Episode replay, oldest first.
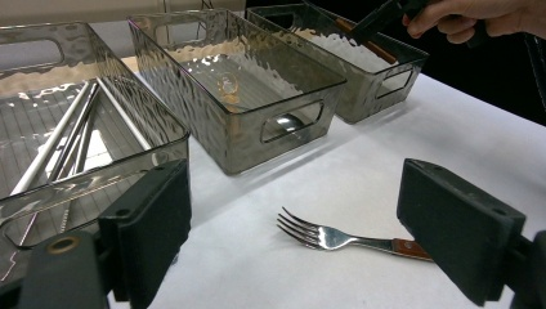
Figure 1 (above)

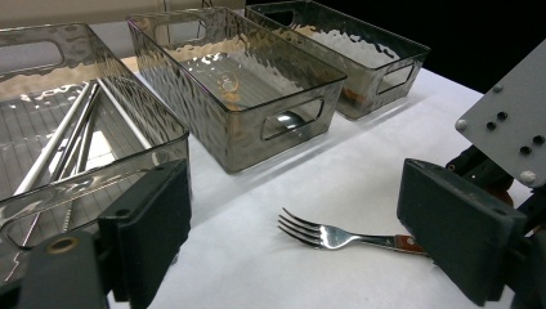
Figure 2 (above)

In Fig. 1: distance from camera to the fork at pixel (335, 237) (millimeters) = 241
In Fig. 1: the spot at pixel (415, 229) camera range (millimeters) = 88
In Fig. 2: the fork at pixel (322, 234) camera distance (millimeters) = 239
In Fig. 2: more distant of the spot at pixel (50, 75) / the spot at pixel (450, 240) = spot at pixel (50, 75)
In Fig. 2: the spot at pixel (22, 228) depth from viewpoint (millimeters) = 209
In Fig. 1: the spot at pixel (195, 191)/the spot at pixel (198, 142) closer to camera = spot at pixel (195, 191)
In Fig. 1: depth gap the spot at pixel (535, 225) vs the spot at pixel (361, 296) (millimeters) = 78
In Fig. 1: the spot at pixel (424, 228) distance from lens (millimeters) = 84
